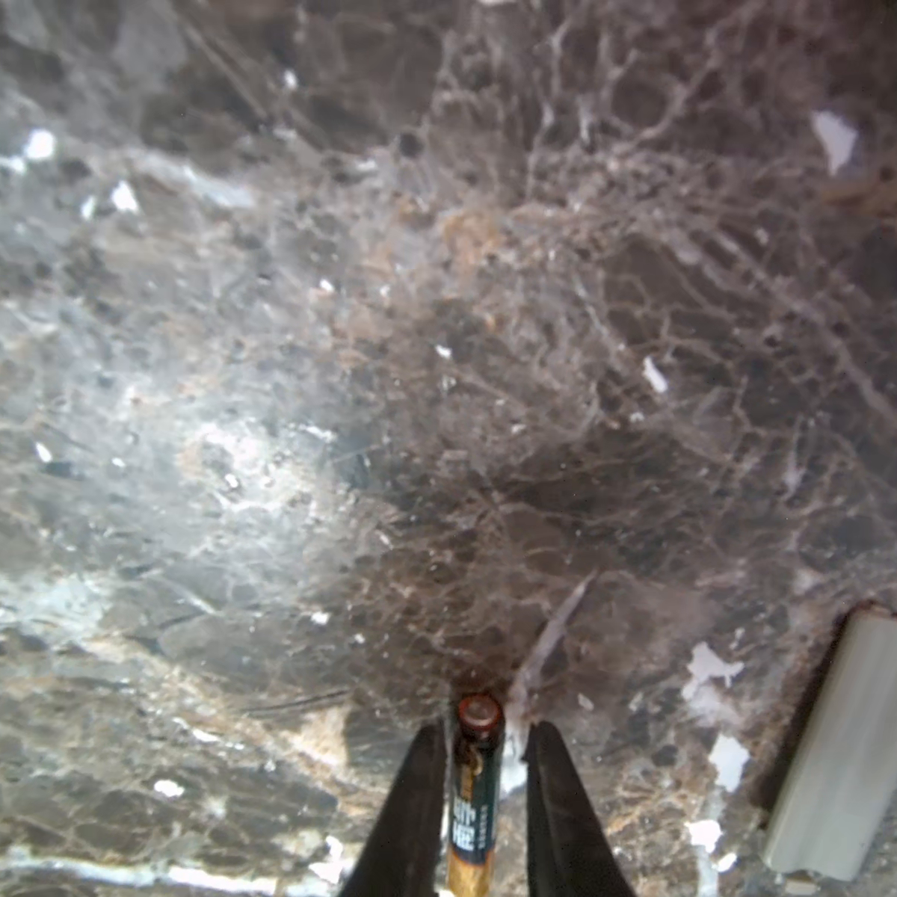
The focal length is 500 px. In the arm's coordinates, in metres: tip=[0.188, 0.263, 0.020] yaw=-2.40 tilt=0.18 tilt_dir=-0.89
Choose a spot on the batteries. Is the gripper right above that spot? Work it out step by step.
Batteries: pixel (475, 768)
Going straight down, the gripper lands at: (476, 744)
Offset right in the image ≈ 0.000 m
Offset up in the image ≈ -0.004 m
Image right, in the arm's axes = (cos(yaw), sin(yaw)) = (cos(-2.40), sin(-2.40)) = (-0.737, -0.675)
Image up, in the arm's axes = (-sin(yaw), cos(yaw)) = (0.675, -0.737)
Move = offset right · image right + offset up · image up = 0.000 · (-0.737, -0.675) + (-0.004) · (0.675, -0.737) = (-0.003, 0.003) m
Goal = tip + move = (0.188, 0.263) + (-0.003, 0.003) = (0.185, 0.266) m
Distance to move = √((-0.003)² + 0.003²) = 0.004 m
Lined up (within 0.02 m)? 0.004 < 0.02, so yes
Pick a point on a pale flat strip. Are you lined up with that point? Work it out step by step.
Pale flat strip: pixel (859, 738)
Going straight down, the gripper lands at: (476, 744)
Offset right in the image ≈ 0.077 m
Offset up in the image ≈ -0.002 m
Image right, in the arm's axes = (cos(yaw), sin(yaw)) = (cos(-2.40), sin(-2.40)) = (-0.737, -0.675)
Image up, in the arm's axes = (-sin(yaw), cos(yaw)) = (0.675, -0.737)
Move = offset right · image right + offset up · image up = 0.077 · (-0.737, -0.675) + (-0.002) · (0.675, -0.737) = (-0.058, -0.051) m
Goal = tip + move = (0.188, 0.263) + (-0.058, -0.051) = (0.130, 0.212) m
Distance to move = √((-0.058)² + (-0.051)²) = 0.077 m
Lined up (within 0.02 m)? 0.077 ≥ 0.02, so no
